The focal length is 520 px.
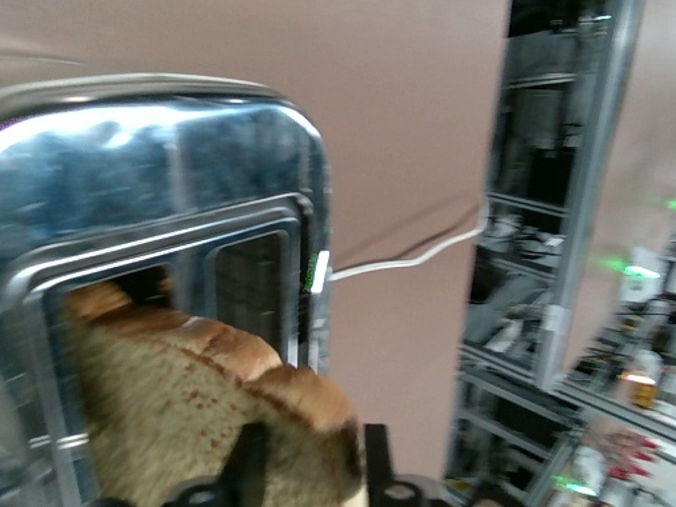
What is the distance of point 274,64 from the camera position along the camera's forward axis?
402 mm

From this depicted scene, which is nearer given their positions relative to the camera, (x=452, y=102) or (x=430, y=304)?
(x=452, y=102)

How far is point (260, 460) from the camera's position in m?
0.15

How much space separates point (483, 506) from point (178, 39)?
0.33m

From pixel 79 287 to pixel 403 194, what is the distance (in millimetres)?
461

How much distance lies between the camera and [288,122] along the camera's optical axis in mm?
194

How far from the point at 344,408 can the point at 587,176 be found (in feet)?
3.88

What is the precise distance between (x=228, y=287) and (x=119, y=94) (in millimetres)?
82

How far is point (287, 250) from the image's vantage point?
21.5 cm

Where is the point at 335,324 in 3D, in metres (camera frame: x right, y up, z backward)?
(-0.003, -0.077, -0.558)

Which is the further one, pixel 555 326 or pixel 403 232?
pixel 555 326

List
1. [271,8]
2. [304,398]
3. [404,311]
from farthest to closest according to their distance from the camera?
[404,311], [271,8], [304,398]

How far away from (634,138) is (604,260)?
0.35 metres

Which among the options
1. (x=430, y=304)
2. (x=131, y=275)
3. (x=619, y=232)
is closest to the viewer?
(x=131, y=275)

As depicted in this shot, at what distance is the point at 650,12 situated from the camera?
110.5 cm

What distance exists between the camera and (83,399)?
0.545 ft

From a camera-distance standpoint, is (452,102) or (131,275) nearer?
(131,275)

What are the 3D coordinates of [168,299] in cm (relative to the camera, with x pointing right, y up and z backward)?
(-5.8, -1.6, -17.7)

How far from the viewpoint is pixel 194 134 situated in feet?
0.54

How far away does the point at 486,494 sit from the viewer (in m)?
0.11

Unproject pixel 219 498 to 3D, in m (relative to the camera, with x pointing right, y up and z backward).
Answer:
(-0.027, -0.055, -0.115)

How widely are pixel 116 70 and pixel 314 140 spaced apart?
18.0 centimetres

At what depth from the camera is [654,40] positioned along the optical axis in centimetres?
119.4
